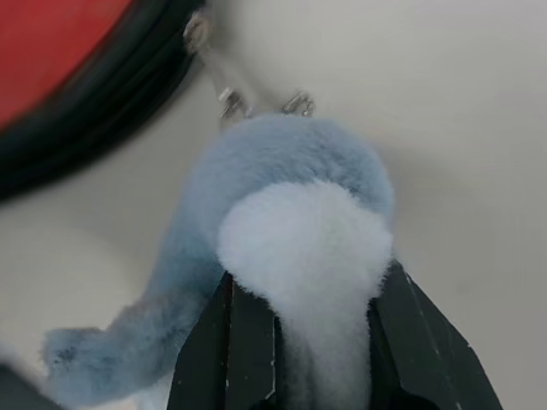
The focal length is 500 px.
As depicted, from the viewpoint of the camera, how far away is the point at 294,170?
79 mm

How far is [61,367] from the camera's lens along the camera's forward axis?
0.267ft

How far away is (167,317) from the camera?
8.8cm

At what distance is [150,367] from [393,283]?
0.044 metres

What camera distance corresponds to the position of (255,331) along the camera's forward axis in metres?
0.067

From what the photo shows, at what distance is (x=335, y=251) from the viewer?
7.2 cm

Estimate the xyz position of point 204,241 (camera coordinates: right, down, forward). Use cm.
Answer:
(-1.2, 0.6, 8.8)

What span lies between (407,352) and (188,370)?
1.13 inches

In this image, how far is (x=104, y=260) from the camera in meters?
0.150

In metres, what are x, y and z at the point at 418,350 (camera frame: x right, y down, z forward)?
(0.019, 0.019, 0.066)

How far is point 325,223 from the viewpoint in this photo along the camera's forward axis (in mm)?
73

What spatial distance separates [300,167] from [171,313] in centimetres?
3.5

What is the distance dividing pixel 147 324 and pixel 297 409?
3.3cm

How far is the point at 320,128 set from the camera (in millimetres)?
87

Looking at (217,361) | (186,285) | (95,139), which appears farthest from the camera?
(95,139)

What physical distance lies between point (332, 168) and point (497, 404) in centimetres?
4.0

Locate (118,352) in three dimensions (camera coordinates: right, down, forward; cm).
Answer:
(-2.7, 2.5, 8.4)

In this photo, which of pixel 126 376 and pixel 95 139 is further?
pixel 95 139

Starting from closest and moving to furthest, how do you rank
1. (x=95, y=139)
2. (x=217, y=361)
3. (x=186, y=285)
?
(x=217, y=361) < (x=186, y=285) < (x=95, y=139)

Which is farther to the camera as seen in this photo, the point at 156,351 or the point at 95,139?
the point at 95,139

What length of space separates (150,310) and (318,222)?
3.7cm

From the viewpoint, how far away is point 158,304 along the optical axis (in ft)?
0.294

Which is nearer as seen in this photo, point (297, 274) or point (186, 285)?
point (297, 274)
